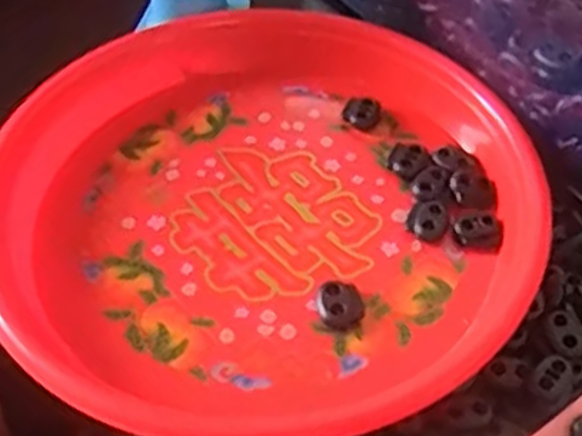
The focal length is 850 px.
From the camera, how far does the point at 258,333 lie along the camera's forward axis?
0.352m

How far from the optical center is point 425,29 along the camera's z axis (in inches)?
17.02

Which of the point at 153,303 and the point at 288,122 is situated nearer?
the point at 153,303

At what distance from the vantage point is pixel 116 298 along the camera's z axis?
0.366 m

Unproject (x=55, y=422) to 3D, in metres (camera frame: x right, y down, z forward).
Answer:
(-0.236, 0.206, 0.891)

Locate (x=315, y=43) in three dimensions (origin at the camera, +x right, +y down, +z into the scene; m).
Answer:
(0.013, -0.089, 0.440)

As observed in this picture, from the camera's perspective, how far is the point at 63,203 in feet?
1.306

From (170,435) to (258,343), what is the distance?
0.057m

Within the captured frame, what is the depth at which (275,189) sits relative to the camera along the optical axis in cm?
40.0

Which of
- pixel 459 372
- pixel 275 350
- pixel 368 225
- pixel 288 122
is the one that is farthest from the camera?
pixel 288 122

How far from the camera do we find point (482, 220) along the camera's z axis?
0.379 meters

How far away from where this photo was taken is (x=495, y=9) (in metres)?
0.372

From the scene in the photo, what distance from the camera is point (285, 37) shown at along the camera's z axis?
443 millimetres

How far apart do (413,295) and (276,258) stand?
6.2 centimetres

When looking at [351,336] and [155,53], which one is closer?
[351,336]

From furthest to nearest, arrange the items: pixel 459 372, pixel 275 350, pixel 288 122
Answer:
pixel 288 122 → pixel 275 350 → pixel 459 372

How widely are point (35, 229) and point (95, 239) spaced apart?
0.025 m

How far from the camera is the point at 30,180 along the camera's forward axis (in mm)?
396

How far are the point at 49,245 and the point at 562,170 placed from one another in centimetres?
23.5

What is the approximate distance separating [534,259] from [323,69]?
0.520 feet

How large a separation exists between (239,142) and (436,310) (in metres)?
0.131

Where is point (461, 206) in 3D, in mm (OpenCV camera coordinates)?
(78, -5, 385)
